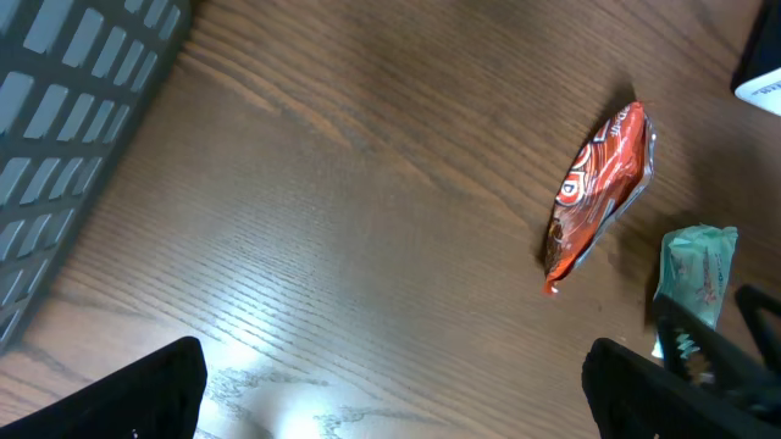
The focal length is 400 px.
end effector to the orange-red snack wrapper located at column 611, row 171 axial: 22.8 cm
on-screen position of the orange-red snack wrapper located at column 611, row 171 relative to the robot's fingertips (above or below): above
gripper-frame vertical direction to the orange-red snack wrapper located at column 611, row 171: down
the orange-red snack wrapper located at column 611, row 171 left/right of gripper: right
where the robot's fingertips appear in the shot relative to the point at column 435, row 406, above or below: above
